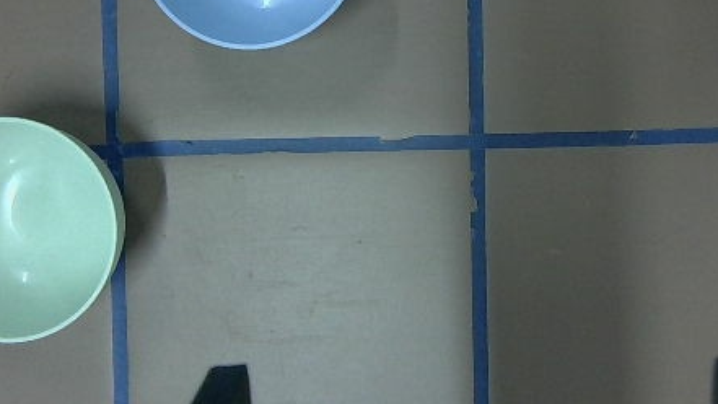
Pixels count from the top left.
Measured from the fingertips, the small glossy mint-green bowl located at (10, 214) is forty-four centimetres away.
